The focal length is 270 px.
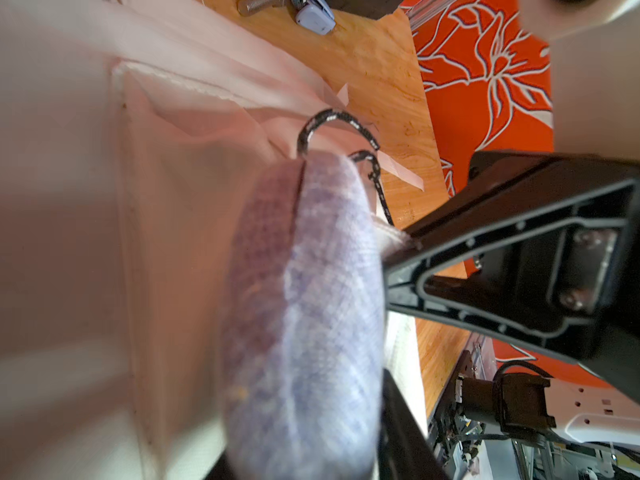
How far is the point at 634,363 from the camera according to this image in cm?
8.4

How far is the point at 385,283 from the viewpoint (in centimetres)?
8.8

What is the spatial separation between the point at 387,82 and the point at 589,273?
1.598ft

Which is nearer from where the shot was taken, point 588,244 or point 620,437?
point 588,244

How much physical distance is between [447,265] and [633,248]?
0.058 metres

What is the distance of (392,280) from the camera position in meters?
0.089

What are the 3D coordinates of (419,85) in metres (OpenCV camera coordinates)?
(0.232, -0.337, 0.611)

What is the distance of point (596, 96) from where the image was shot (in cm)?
9.4

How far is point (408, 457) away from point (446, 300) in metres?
0.047

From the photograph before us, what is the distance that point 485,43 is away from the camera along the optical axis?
61.1cm

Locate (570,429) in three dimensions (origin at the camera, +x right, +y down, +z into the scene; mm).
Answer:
(326, 230, 350)

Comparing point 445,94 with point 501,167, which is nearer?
point 501,167

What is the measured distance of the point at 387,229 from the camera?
8.9 centimetres

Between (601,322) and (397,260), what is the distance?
0.073 metres

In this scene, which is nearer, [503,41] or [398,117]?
[398,117]

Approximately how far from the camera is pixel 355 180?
76 mm

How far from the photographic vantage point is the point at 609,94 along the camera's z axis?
90mm
